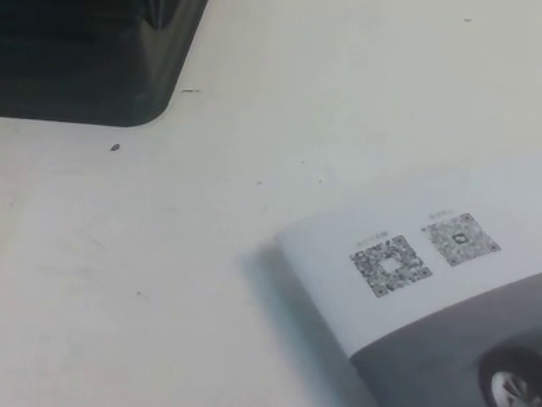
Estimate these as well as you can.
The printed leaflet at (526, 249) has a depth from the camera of 27 cm.
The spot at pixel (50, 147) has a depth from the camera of 35 cm.
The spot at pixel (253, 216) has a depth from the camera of 31 cm.
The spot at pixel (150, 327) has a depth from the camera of 28 cm.
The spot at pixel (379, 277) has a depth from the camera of 27 cm.
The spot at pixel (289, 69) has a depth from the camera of 39 cm.
